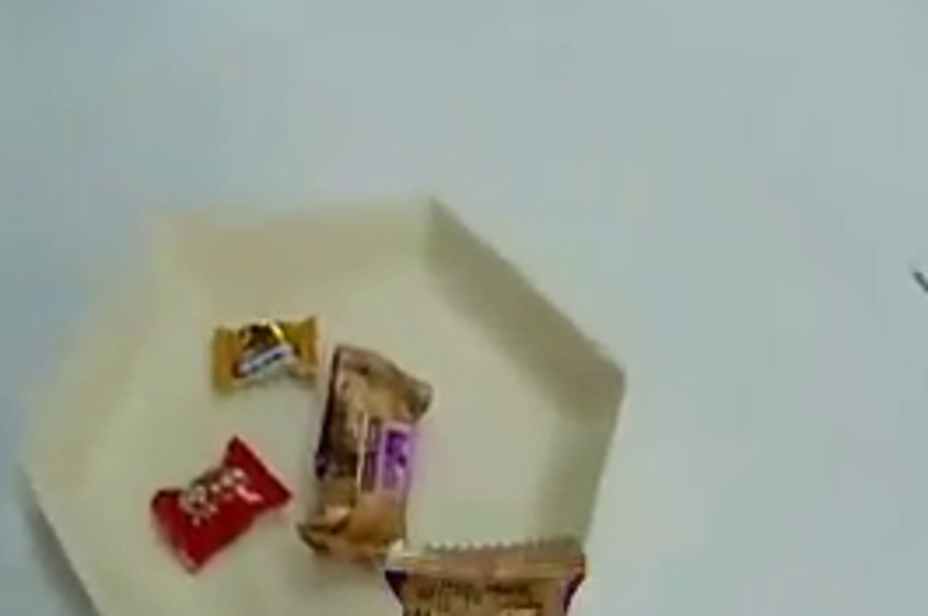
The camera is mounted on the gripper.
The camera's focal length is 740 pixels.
Q: Exceeds 2 in in width: the gold-and-purple snack located at x=372, y=404?
A: No.
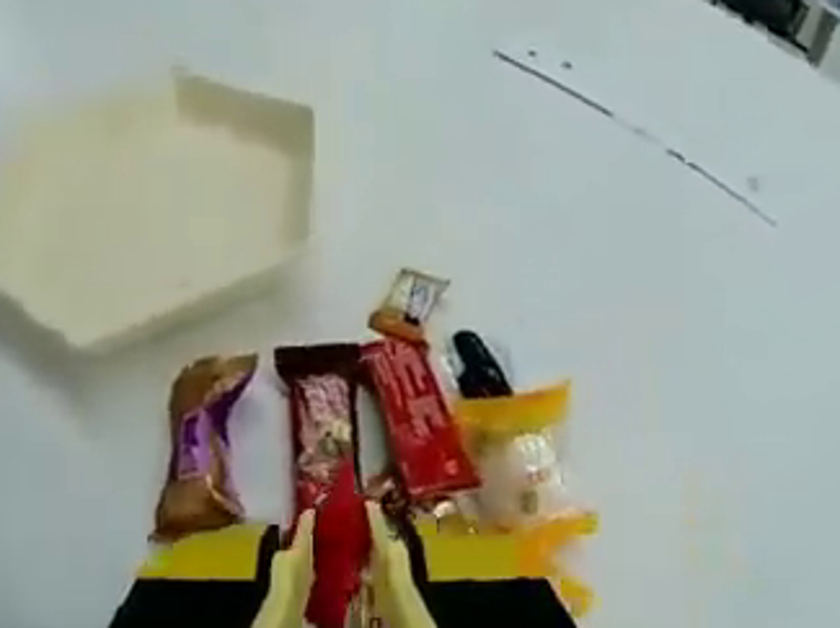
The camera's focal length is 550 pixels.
Q: Exceeds 2 in in width: the small red snack packet located at x=432, y=461?
A: No.
